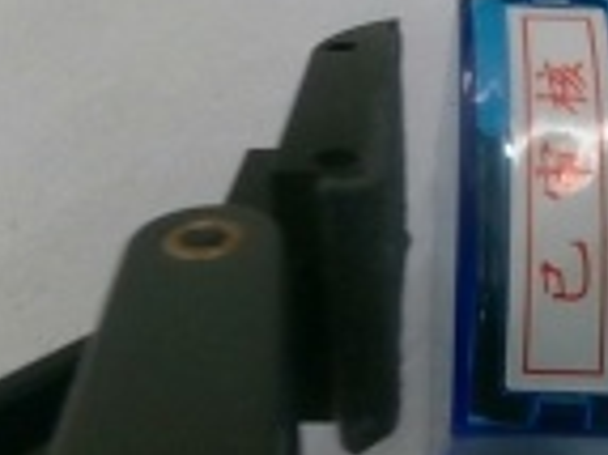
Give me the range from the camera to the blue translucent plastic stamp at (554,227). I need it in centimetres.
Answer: Approximately 8.7 cm.
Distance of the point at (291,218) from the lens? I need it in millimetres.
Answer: The depth is 82 mm.
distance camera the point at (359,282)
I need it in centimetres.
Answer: It's roughly 8.3 cm from the lens.
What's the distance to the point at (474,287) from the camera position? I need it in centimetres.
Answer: Roughly 8.8 cm.
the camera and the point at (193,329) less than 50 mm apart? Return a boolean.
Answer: false
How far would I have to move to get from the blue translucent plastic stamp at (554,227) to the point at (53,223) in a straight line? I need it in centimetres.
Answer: My estimate is 8.7 cm.
